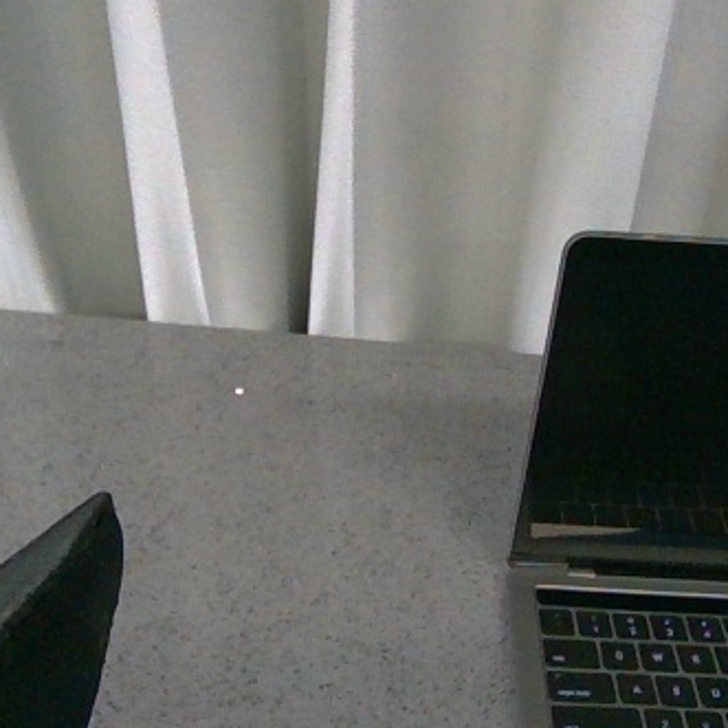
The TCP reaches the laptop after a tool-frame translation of 5.0 inches to the right, 10.9 inches down and 7.6 inches forward.
